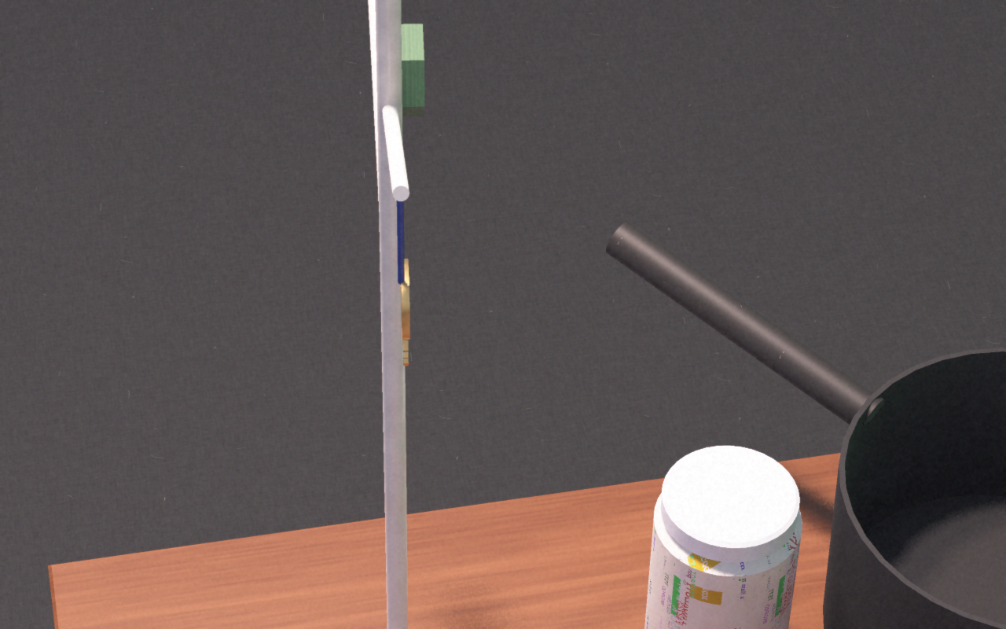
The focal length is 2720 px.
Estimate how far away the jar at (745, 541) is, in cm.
136.9
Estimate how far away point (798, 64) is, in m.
2.967
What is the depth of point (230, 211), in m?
2.777
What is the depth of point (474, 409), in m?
2.580
